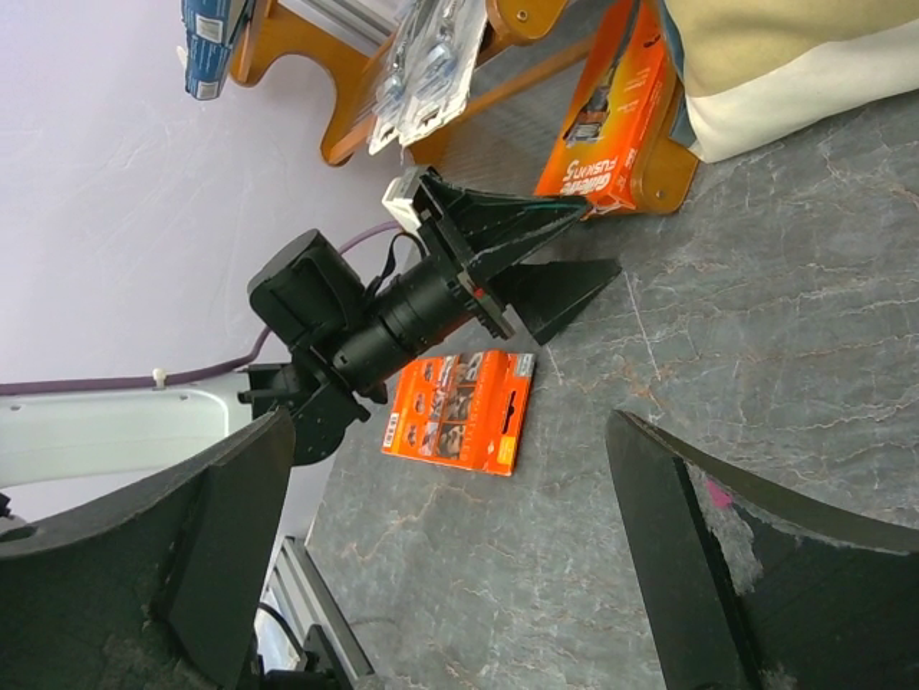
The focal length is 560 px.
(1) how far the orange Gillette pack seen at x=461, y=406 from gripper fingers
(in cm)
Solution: 32.8 centimetres
